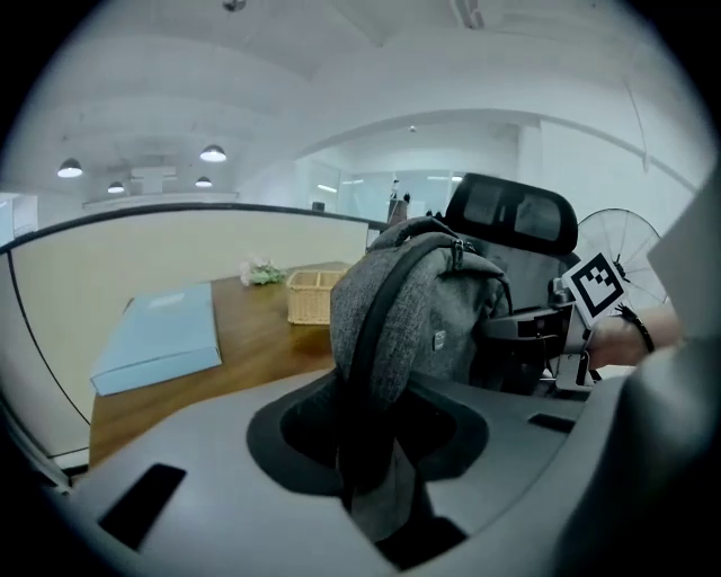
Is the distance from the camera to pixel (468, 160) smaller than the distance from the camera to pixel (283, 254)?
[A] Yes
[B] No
[B] No

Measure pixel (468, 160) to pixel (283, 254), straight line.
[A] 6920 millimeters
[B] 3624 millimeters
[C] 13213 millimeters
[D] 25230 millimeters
[B] 3624 millimeters

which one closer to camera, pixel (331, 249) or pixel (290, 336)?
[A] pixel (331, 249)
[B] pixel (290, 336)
[B] pixel (290, 336)

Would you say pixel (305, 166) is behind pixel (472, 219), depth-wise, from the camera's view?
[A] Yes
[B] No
[A] Yes

